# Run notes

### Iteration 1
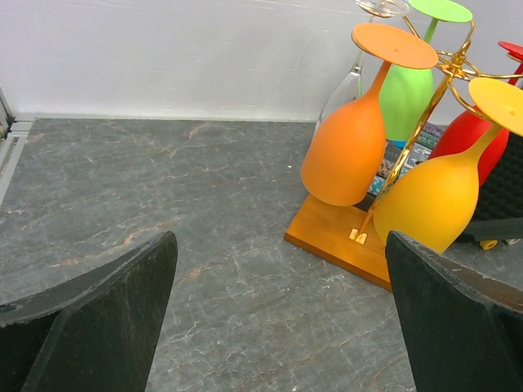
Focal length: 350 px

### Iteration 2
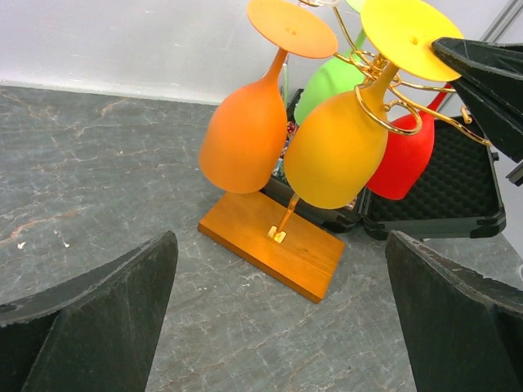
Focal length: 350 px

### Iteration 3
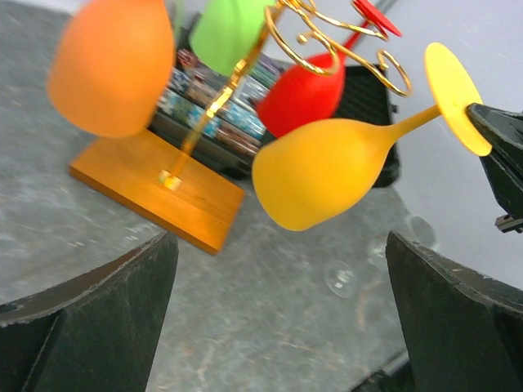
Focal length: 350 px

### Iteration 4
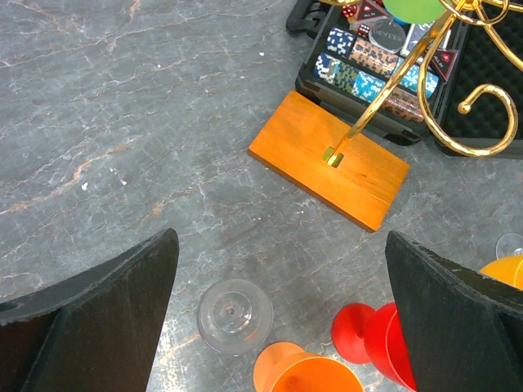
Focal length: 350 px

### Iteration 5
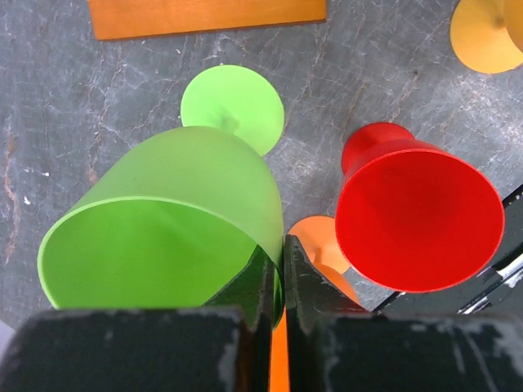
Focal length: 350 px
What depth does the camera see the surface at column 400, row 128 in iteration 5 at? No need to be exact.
12 in
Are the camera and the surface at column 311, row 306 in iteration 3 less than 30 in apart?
yes
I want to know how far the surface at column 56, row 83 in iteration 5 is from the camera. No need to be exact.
15 in
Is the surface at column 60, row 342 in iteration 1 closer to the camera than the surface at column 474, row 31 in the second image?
yes
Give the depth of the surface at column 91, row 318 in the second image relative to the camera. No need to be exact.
3 in
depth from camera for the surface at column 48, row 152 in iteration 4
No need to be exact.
19 in
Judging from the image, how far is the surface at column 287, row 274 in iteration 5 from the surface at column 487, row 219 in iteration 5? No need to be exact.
5 in
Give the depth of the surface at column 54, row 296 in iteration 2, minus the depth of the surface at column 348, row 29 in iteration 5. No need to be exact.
-9 in
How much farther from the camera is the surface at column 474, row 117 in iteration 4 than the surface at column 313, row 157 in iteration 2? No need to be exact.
7 in
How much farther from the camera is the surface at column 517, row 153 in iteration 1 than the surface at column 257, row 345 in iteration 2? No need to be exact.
7 in
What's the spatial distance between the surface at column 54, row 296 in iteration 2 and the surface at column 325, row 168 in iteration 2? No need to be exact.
10 in
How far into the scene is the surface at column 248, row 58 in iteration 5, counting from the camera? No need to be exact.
13 in
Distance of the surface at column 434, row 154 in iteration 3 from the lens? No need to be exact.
32 in
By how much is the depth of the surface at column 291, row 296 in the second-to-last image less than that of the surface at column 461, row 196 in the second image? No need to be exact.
3 in
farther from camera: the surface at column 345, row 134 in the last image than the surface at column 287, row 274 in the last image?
yes
